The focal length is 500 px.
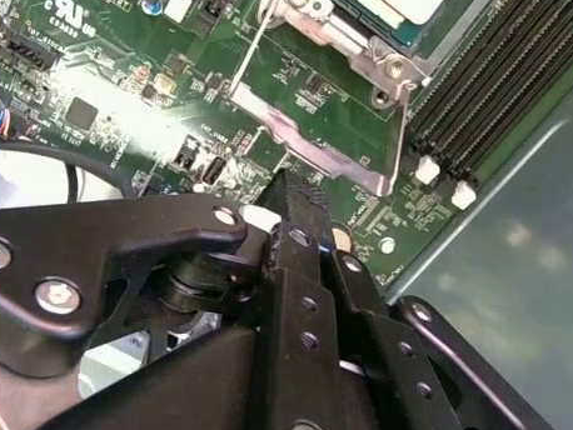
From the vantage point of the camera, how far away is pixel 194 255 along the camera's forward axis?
11.3 cm

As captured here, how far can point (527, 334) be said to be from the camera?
0.596 feet

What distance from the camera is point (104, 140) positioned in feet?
0.69

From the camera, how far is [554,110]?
0.21 meters

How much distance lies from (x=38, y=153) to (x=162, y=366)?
0.528 ft

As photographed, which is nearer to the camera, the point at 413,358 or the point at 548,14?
the point at 413,358

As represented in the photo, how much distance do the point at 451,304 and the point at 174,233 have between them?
0.14 metres

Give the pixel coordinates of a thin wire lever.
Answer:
[250,53]

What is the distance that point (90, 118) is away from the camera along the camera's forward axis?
20.5 centimetres

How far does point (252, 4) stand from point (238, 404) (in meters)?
0.16

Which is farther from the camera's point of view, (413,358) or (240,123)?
(240,123)

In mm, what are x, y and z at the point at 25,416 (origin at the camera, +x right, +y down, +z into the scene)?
(-34, 26, 61)

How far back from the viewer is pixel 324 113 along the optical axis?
0.689 feet

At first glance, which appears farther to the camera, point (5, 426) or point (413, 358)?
point (413, 358)

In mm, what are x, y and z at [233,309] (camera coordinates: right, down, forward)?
(-13, 23, 117)

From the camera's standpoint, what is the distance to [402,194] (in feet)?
0.75

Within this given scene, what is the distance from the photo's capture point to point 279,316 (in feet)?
0.29

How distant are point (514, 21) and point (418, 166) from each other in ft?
0.21
